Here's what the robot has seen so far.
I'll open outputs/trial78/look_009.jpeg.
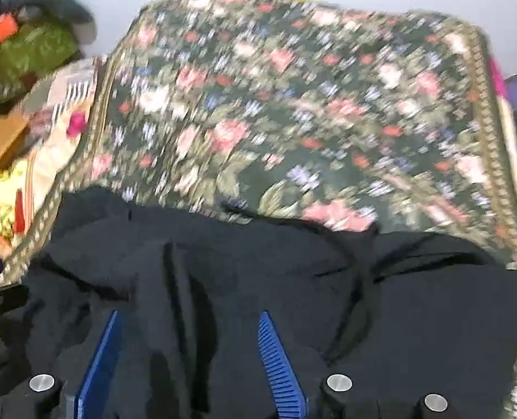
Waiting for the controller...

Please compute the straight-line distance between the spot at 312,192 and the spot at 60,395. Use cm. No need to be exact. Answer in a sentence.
They're about 26 centimetres apart.
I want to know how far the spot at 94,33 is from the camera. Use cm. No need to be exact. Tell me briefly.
Looks like 142 centimetres.
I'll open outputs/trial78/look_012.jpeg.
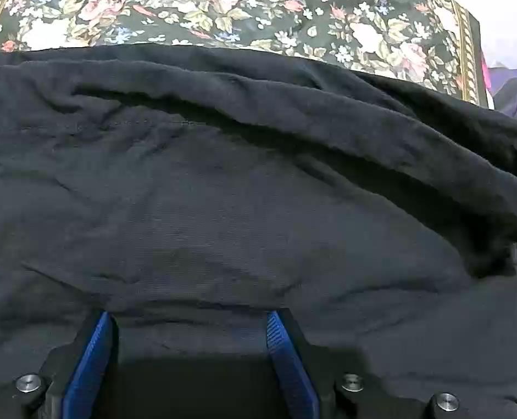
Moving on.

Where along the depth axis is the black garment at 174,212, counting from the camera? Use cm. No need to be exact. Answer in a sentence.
The depth is 13 centimetres.
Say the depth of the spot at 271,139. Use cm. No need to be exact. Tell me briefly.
Roughly 14 centimetres.
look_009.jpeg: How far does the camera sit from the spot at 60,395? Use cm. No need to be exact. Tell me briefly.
Maybe 6 centimetres.
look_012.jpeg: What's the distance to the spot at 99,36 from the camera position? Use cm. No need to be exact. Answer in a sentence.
Its depth is about 29 centimetres.
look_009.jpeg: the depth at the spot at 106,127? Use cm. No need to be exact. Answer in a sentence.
The spot at 106,127 sits about 52 centimetres away.
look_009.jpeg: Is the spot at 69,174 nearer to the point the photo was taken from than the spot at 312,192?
Nope.
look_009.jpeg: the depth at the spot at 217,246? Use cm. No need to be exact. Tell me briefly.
Depth: 27 centimetres.
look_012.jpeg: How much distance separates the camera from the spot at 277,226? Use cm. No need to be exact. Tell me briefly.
Maybe 13 centimetres.
